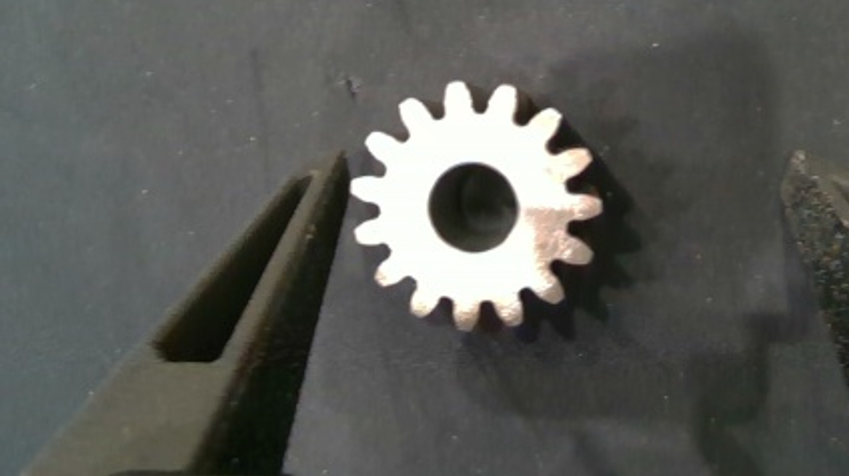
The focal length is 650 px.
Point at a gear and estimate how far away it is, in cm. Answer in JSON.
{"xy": [477, 205], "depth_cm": 13.1}
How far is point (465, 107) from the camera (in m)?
0.115
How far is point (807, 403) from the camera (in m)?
0.131
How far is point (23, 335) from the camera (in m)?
0.146
